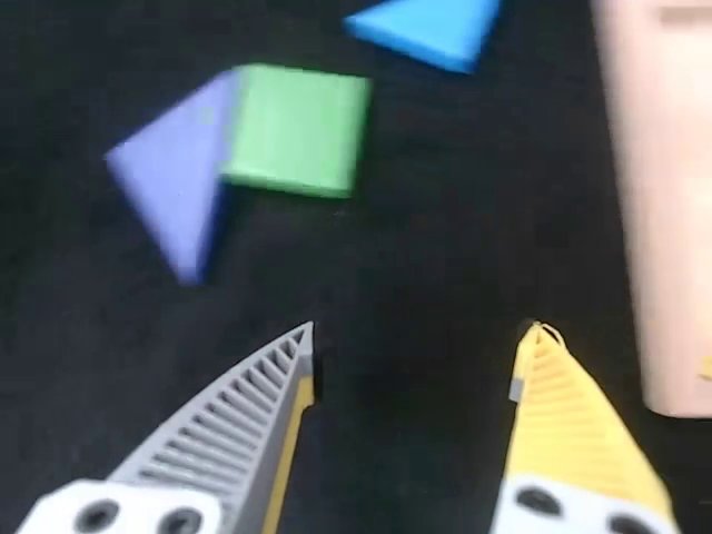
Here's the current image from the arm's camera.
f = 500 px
What's the straight distance from the purple triangle near [172, 184] over to the blue triangle near [428, 25]? (in centimetres) Leave out the unit.
9.2
In this picture, how far from the camera is the green square near [295, 128]? (in centimetres) Leave out the unit.
15.2
the depth at the purple triangle near [172, 184]? (in centimetres) Leave out the unit.
15.7
How far is the blue triangle near [428, 25] from where the picture was taken? (in centimetres) Leave out the unit.
15.5
How far off is the black cloth near [445, 223] from whoever took this picture? (in centimetres) Leave out the unit.
15.5
Give the 3D distance separating pixel [22, 164] and the wooden tray near [662, 200]. (in centimetres) Leave out the unit.
19.8
